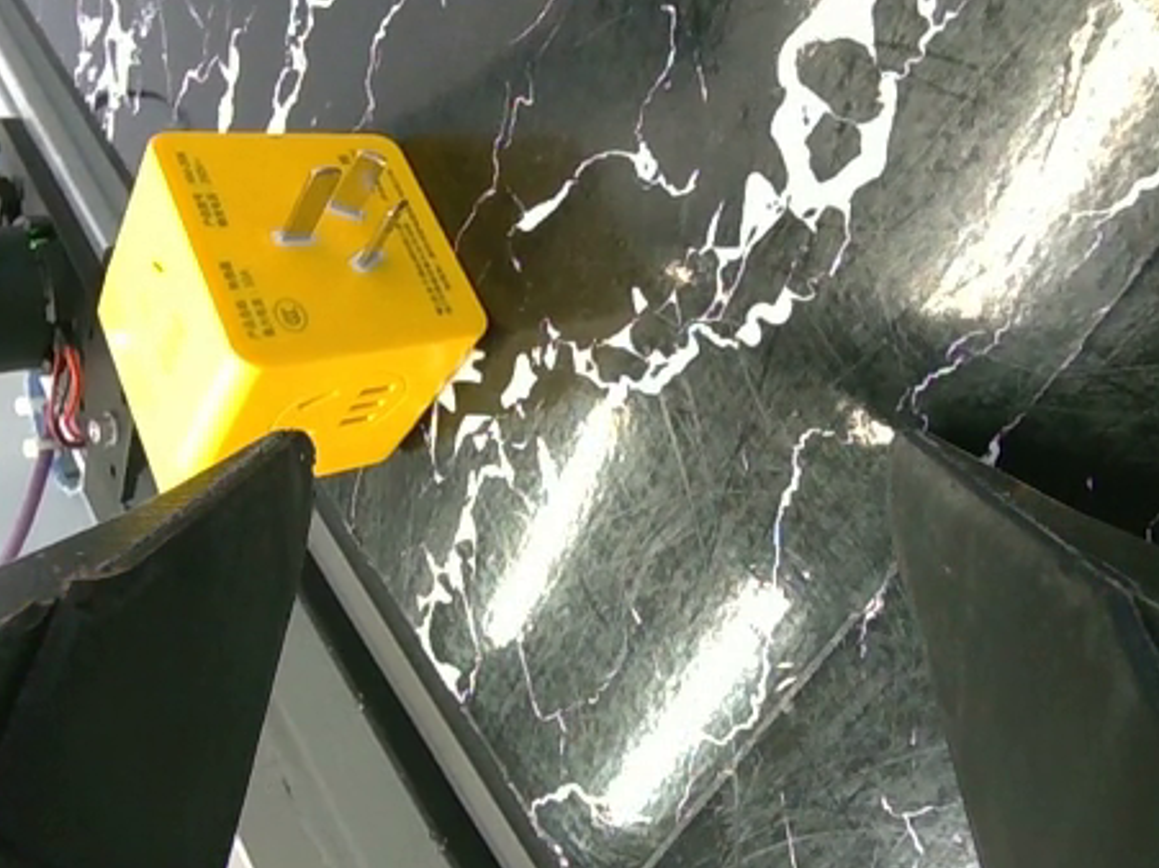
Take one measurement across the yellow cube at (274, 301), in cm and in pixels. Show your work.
Real size ~ 8.7 cm
Endpoints: (100, 317), (466, 284)
Apparent size = sqrt((466 - 100)**2 + (317 - 284)**2) = 367 px
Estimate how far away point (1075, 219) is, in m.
0.13
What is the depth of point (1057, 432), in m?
0.14
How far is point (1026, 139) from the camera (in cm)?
13.4
